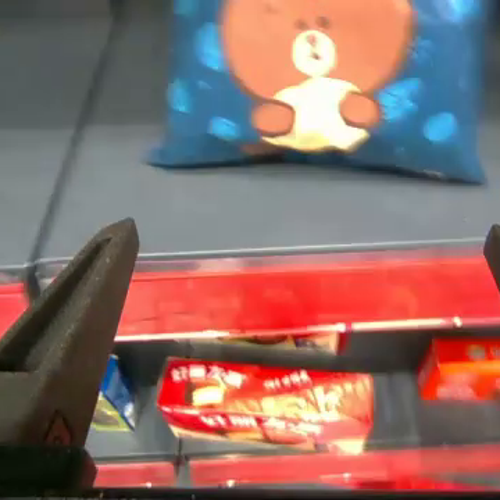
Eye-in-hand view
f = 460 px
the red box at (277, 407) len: 251 millimeters
